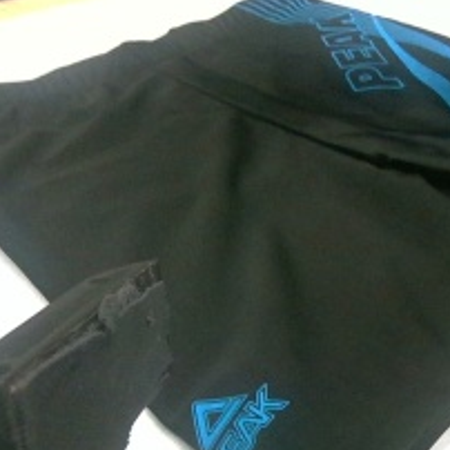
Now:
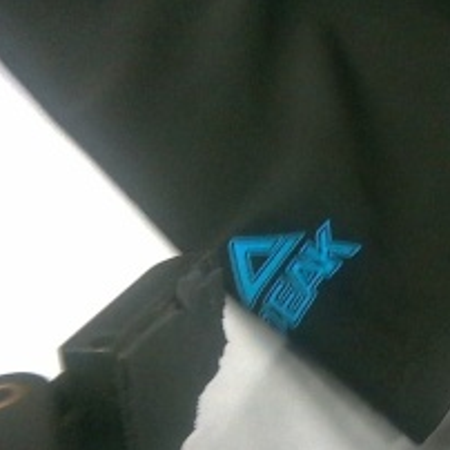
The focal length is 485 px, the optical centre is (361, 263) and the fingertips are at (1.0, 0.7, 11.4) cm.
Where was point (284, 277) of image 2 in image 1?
[232, 429]
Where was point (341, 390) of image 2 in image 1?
out of view
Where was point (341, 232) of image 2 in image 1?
[276, 391]
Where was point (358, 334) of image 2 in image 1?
out of view
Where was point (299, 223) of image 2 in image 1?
[244, 386]
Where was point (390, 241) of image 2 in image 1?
[313, 395]
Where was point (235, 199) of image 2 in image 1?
[198, 370]
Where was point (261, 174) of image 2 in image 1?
[218, 349]
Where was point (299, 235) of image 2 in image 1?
[244, 395]
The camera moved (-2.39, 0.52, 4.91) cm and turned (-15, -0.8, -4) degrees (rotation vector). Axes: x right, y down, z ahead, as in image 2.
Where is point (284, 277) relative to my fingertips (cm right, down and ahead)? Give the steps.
In image 1: (232, 429)
Lens distortion: small
Corrected for the turn = (232, 429) rotated by (15, 0.8, 4) degrees = (239, 287)
Parallax in x = 239 - 284 = -45 px
Pixels from centre = 239 - 361 = -122 px
Depth = (focal length * move right - pixels from centre * move ahead) / parallax = (485 * (-2.39) - (-122) * 4.91) / (-45) = (-1159.15 - (-599.02)) / (-45) = -560.13 / (-45) = 12.4 cm
Right of the camera = (x - centre x) * depth / focal length = (284 - 361) * 12.4 / 485 = -2.0 cm
Down from the camera = (y - centre y) * depth / focal length = (277 - 263) * 12.4 / 485 = 0.4 cm
Offset = (right, down, depth) - fingertips = (-2.0, 0.4, 12.4) - (1.0, 0.7, 11.4) = (-3.0, -0.3, 1.0) cm
If I closed now, would that point be between the fingertips? maybe
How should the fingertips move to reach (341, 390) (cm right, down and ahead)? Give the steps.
In image 1: out of view, so can't triangulate
Depth: about 11.9 cm
Right of the camera = (x - centre x) * depth / focal length = (341 - 361) * 11.9 / 485 = -0.5 cm
Down from the camera = (y - centre y) * depth / focal length = (390 - 263) * 11.9 / 485 = 3.1 cm
Offset = (right, down, depth) - fingertips = (-0.5, 3.1, 11.9) - (1.0, 0.7, 11.4) = (-1.5, 2.4, 0.5) cm
If I closed now, would that point be between the fingertips? no
